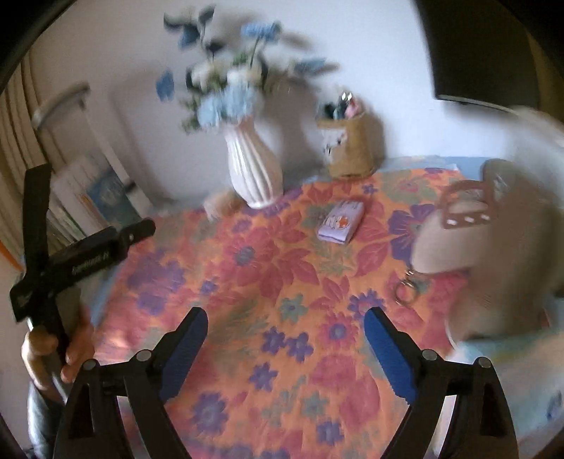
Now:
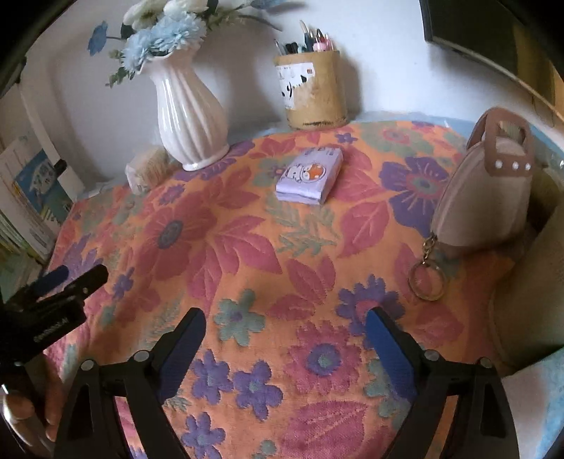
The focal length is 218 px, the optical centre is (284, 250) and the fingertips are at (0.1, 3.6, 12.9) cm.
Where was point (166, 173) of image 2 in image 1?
[234, 208]
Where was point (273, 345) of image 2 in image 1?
[311, 323]
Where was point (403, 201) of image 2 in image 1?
[400, 242]
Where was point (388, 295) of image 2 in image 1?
[379, 301]
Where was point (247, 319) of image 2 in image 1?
[298, 309]
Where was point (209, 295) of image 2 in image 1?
[274, 296]
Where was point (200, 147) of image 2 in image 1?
[263, 191]
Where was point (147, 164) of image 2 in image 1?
[222, 201]
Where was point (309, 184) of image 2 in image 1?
[338, 231]
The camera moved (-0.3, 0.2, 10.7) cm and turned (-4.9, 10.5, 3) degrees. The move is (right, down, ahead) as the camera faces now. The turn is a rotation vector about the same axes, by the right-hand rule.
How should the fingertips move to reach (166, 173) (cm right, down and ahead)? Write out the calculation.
Same point in image 1: (234, 208)
Lens distortion: too large to triangulate
Depth by eye ≈ 26.6 cm
Right of the camera ≈ -16.9 cm
Down from the camera ≈ -11.0 cm
Offset = (right, down, depth) - fingertips = (-16.9, -11.0, 26.6) - (0.1, 3.6, 12.9) = (-17.0, -14.6, 13.7) cm
Is that point where the fingertips would close? no
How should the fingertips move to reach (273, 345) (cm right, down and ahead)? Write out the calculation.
Same point in image 1: (311, 323)
Lens distortion: small
With the camera's turn undone = (311, 323) rotated by (4.9, -10.5, -3) degrees = (274, 302)
Shift in y = 302 - 345 = -43 px
Pixels from centre = 302 - 250 = 52 px
Depth = (focal length * move down - pixels from centre * move ahead) / shift = (218 * 0.2 - 52 * 10.7) / (-43) = (43.6 - 556.4) / (-43) = -512.8 / (-43) = 11.9 cm
Right of the camera ≈ -0.6 cm
Down from the camera ≈ 5.5 cm
Offset = (right, down, depth) - fingertips = (-0.6, 5.5, 11.9) - (0.1, 3.6, 12.9) = (-0.7, 1.9, -1.0) cm
Is that point where the fingertips would close? maybe
